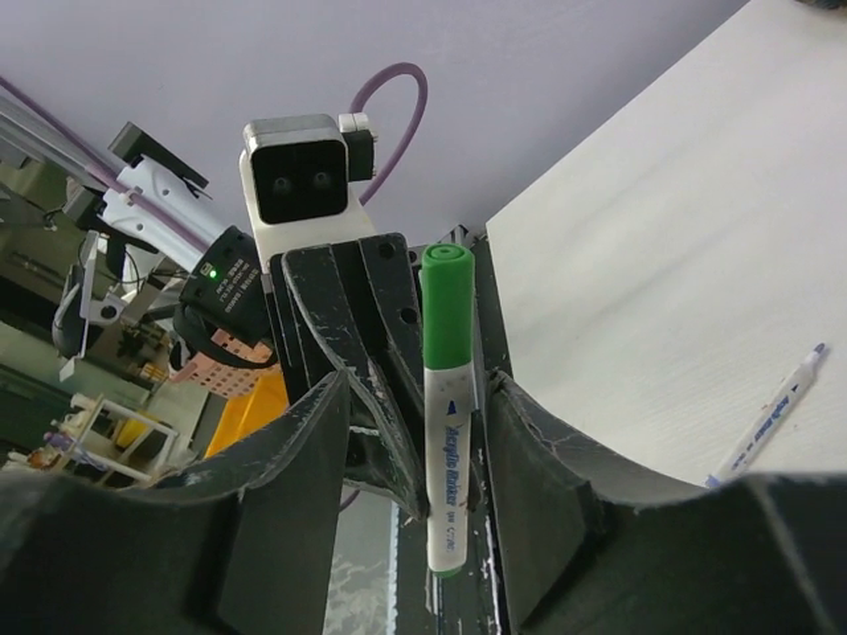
Question: I need the width of the green cap at (447, 263).
Answer: 0.5 inches

Question: real length of the green cap at (447, 263)?
Answer: 1.2 inches

